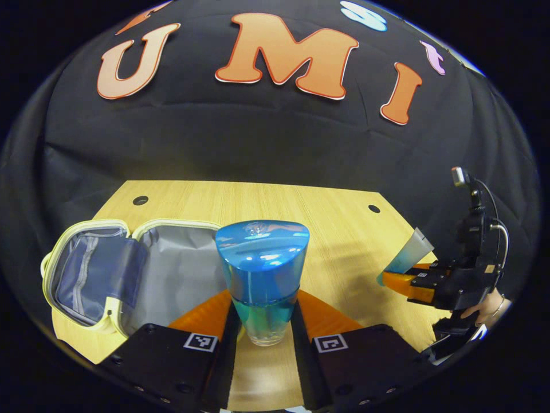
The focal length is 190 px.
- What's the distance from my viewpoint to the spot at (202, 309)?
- about 9.5 centimeters
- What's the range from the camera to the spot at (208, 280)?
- about 32.6 centimeters
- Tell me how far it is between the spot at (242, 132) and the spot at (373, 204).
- about 61.6 centimeters
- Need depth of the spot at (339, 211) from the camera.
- about 62.9 centimeters
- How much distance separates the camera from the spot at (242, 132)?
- about 51.2 centimeters
